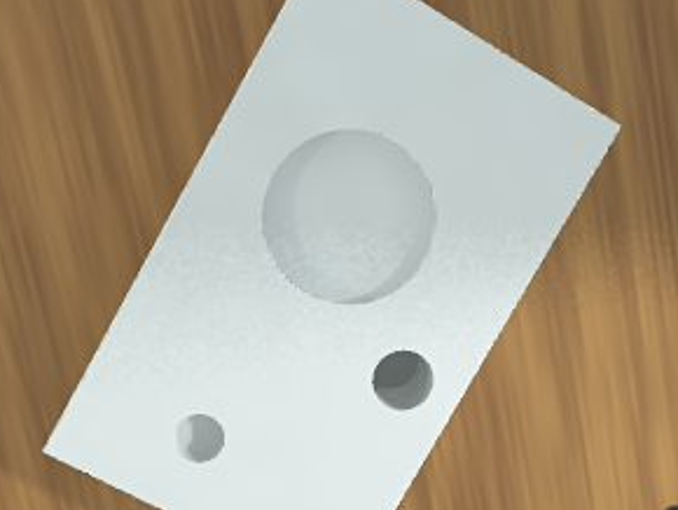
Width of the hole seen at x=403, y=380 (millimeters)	14
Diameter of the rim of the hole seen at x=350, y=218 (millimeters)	38
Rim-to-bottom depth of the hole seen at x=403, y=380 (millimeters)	19
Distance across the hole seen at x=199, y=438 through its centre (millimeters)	11
